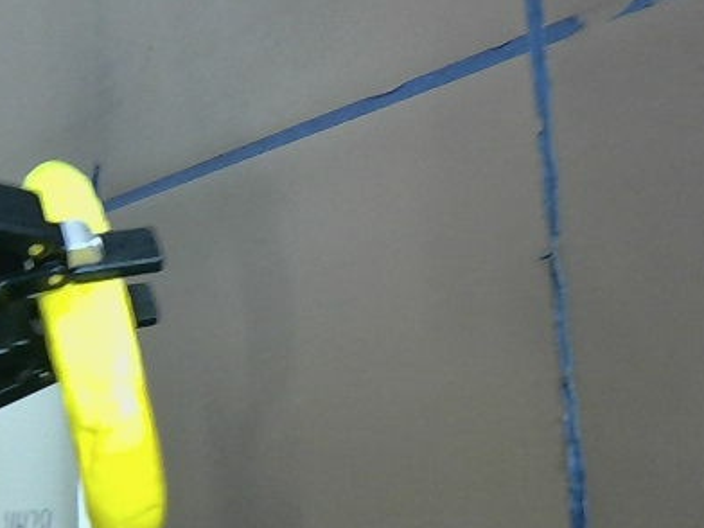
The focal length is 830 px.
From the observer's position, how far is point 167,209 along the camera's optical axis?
2.030ft

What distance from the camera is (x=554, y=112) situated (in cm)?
41.7

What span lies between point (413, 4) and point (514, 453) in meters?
0.259

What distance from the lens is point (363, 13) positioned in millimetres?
510

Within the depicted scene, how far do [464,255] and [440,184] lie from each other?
4.4cm

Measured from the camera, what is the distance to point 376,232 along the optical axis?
485 millimetres

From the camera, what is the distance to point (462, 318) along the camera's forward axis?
440 millimetres

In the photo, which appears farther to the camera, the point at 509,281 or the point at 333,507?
the point at 333,507

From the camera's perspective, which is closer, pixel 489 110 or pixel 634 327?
pixel 634 327

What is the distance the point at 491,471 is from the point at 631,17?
0.233 meters

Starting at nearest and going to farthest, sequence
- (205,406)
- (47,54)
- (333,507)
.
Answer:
(333,507), (205,406), (47,54)

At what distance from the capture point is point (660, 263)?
37.2 cm

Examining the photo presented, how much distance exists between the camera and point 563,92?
0.415 meters

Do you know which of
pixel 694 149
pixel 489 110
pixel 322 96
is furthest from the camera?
pixel 322 96

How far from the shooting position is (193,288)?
1.939 feet

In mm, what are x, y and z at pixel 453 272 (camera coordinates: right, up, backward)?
(55, -4, -446)

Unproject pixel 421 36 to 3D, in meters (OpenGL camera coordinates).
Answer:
(0.040, 0.129, -0.479)

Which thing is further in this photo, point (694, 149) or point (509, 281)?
point (509, 281)

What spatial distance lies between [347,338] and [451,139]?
5.15 inches

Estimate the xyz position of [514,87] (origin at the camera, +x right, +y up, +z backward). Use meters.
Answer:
(0.085, 0.092, -0.433)

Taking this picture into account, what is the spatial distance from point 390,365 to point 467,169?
0.117 meters

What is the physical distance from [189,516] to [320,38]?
0.331 m

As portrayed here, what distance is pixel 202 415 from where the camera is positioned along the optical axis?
57.1 cm
